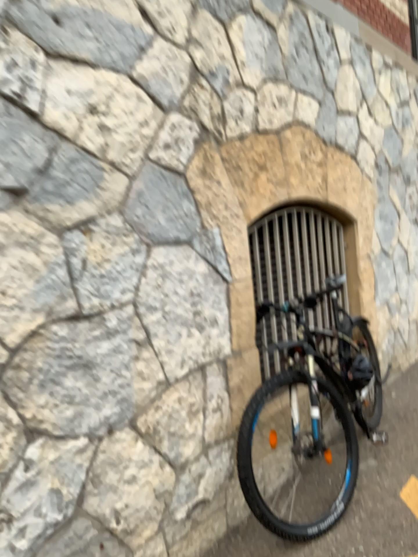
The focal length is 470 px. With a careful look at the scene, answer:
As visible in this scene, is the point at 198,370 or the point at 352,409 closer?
the point at 198,370

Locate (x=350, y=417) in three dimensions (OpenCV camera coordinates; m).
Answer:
(0.73, 0.74, 2.39)

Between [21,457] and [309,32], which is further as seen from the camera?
[309,32]

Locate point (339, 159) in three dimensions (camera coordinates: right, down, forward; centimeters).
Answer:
(90, -78, 319)

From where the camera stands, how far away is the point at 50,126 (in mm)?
1521

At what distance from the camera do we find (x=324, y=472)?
2514 mm

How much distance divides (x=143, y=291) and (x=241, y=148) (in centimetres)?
95

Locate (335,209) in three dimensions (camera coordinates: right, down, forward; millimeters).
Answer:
(862, -431, 3168)

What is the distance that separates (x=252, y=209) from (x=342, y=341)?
1006 mm

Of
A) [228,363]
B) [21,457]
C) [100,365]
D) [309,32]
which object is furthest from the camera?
[309,32]

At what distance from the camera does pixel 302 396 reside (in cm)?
237

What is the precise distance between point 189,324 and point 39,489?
0.84 meters

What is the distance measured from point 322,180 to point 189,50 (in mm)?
1310

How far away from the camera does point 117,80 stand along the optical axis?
68.7 inches

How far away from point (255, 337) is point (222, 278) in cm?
35

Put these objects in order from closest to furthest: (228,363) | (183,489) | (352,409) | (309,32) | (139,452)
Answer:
(139,452)
(183,489)
(228,363)
(352,409)
(309,32)

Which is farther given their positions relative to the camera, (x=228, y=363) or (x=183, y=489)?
(x=228, y=363)

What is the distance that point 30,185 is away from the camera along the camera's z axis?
4.80 feet

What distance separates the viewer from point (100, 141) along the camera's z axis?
167 centimetres

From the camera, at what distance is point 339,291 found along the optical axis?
312 centimetres

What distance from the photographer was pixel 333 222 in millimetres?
3254

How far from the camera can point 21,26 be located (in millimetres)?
1465

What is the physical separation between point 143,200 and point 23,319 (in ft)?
2.16
